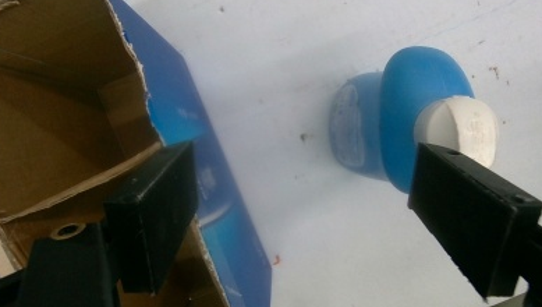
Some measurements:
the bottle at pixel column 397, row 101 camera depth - 6.1 inches
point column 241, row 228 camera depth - 10.4 inches
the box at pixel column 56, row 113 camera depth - 9.3 inches
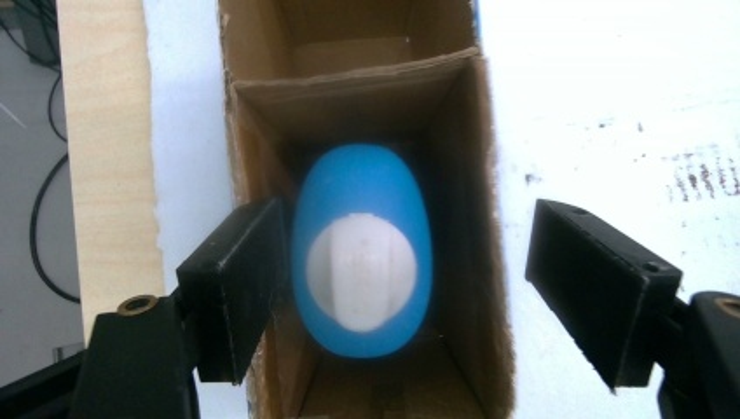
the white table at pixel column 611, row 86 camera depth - 12.2 inches
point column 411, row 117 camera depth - 8.3 inches
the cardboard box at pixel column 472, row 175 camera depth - 6.3 inches
